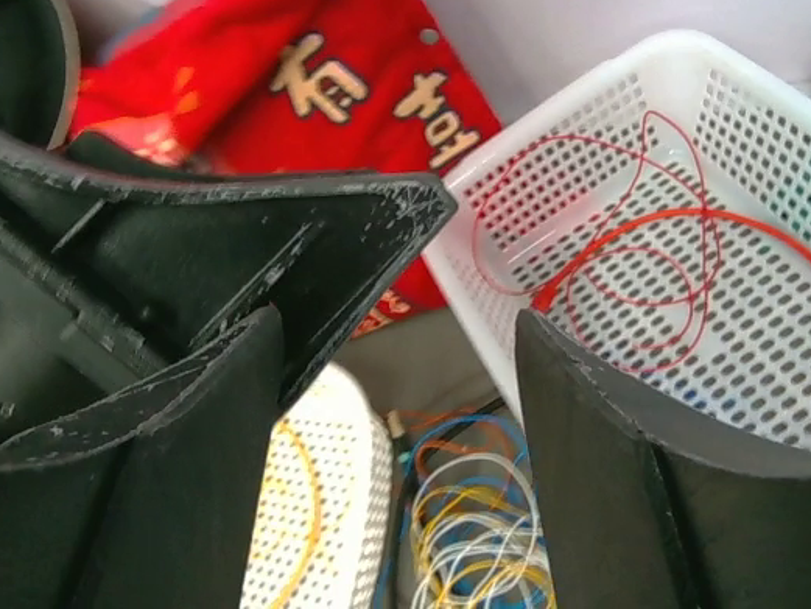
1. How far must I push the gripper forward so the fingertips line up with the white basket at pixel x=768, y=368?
about 0.120m
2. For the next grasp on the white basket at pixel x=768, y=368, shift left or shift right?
right
